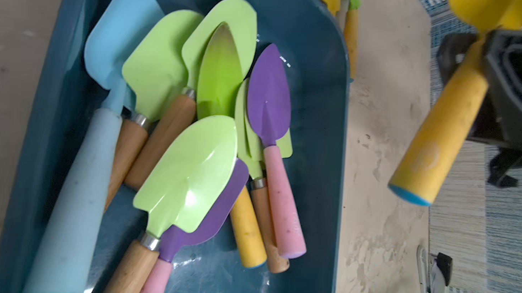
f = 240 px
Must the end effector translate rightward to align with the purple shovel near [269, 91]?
yes
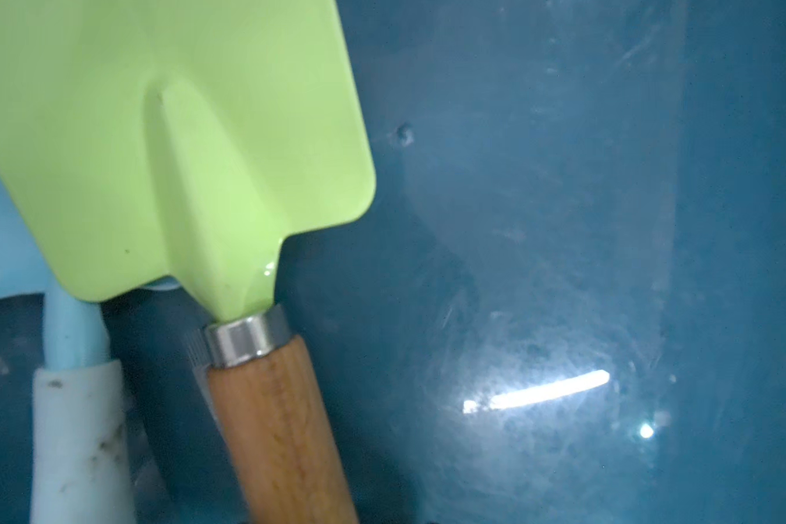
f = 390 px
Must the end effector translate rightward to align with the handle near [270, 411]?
no
